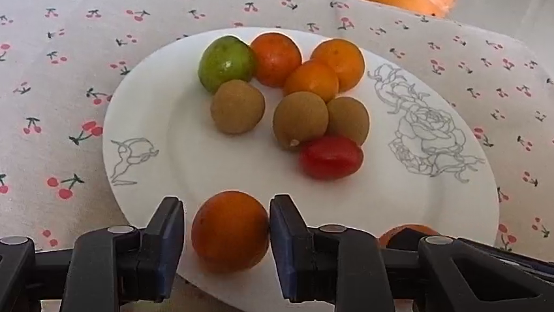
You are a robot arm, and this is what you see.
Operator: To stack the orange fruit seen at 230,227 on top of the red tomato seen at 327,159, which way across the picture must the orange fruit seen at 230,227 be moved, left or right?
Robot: Right
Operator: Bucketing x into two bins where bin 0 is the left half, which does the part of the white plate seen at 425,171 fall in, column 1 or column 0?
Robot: Column 1
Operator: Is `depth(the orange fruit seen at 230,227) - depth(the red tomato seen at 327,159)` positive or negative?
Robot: Negative
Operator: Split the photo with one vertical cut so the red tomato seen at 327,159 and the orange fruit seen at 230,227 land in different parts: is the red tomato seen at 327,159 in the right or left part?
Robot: Right
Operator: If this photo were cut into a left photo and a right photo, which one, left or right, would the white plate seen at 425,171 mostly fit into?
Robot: Right
